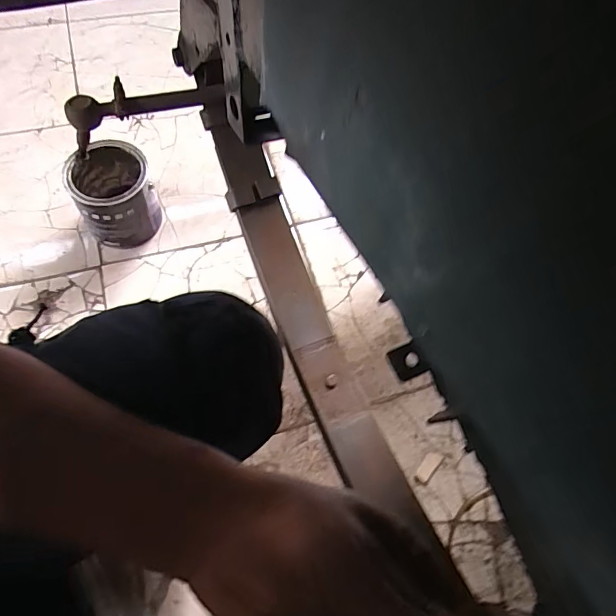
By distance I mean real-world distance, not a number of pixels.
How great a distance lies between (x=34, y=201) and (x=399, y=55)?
3.022 ft

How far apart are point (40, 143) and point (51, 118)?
3.81 inches

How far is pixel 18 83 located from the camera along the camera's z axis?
97.9 cm

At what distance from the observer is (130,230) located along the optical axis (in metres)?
0.824

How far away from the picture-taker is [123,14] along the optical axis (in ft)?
3.379

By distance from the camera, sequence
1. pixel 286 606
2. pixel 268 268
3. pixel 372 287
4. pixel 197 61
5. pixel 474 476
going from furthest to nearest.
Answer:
pixel 372 287
pixel 474 476
pixel 268 268
pixel 197 61
pixel 286 606

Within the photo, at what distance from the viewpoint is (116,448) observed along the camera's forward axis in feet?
0.769

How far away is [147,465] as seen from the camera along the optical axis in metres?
0.226

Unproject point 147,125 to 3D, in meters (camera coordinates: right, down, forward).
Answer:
(-0.368, -0.421, 0.988)

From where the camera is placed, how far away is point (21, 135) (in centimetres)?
91.4

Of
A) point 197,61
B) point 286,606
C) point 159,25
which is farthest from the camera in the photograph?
point 159,25

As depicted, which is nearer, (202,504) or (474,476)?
(202,504)

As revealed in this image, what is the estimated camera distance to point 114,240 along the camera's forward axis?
2.844ft

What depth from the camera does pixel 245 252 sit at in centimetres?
91.9

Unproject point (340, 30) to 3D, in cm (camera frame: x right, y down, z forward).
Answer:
(1.2, -10.2, 15.9)

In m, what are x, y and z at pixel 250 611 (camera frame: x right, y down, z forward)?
(-0.025, 0.128, 0.200)

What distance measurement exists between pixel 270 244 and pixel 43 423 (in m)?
0.379

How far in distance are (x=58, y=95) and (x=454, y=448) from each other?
3.720 ft

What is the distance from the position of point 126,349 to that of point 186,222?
2.163 feet

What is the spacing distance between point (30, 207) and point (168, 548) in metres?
0.889

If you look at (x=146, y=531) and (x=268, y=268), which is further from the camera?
(x=268, y=268)

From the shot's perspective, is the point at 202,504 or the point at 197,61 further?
the point at 197,61

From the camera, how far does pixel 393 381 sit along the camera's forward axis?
850mm
